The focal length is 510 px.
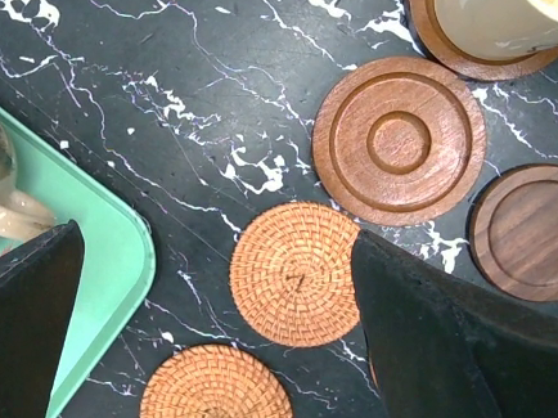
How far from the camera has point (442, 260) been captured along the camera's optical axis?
35.4cm

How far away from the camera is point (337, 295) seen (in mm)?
349

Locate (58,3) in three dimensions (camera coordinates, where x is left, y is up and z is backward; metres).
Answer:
(0.151, 0.141, -0.323)

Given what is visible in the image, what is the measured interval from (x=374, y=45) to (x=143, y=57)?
0.507 ft

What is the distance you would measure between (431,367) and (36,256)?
0.279 feet

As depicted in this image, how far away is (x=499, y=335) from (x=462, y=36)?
0.274m

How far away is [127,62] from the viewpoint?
33.0 centimetres

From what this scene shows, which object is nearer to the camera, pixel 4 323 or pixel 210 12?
pixel 4 323

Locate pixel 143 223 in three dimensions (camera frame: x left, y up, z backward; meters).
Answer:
(0.094, -0.010, -0.344)

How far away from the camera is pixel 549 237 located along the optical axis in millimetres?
348

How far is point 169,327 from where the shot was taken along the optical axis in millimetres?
355

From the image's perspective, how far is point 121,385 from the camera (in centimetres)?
36.0

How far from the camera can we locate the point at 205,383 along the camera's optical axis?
0.356m

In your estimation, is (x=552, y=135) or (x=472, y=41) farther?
(x=552, y=135)

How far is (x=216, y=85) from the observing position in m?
0.334

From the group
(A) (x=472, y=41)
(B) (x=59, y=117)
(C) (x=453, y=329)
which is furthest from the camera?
(B) (x=59, y=117)

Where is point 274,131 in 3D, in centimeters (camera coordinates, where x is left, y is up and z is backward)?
(0.3, 5.2, -33.9)

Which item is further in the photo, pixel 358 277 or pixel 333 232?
pixel 333 232

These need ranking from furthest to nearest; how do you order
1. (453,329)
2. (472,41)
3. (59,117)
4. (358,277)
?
(59,117)
(472,41)
(358,277)
(453,329)

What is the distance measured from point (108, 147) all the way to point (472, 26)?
0.240 metres

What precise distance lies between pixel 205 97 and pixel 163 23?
0.187ft

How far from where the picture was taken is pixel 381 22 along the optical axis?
13.05 inches

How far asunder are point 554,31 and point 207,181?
0.213m
